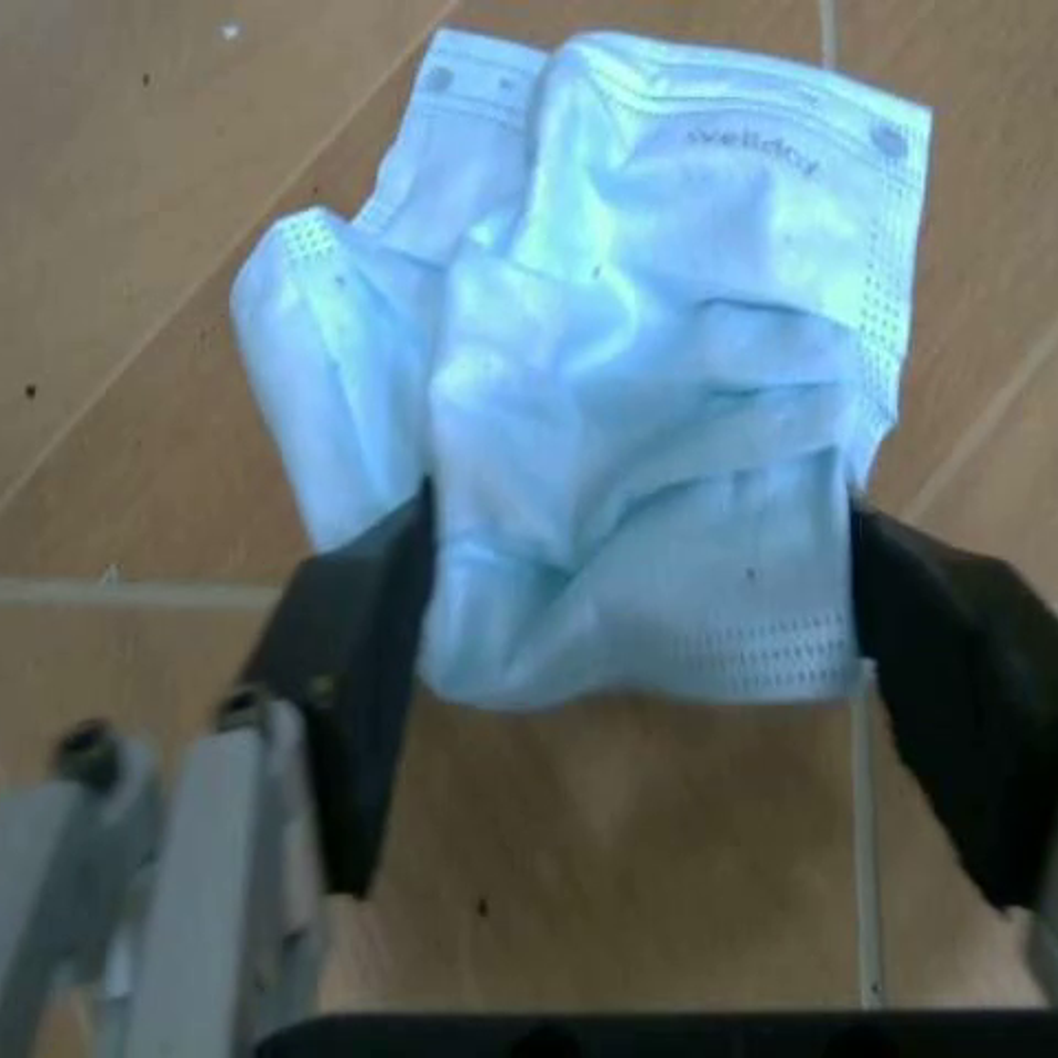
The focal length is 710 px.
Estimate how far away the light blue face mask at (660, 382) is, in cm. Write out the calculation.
True span ~ 13.4 cm
Opposite edges: (239, 335), (896, 409)
Apparent span = sqrt((896 - 239)**2 + (409 - 335)**2) = 661 px
Distance = focal length * true span / apparent span = 710 * 13.4 / 661 = 14.4 cm
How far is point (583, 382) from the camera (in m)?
0.140
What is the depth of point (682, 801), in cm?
14.2
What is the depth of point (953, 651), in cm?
9.7
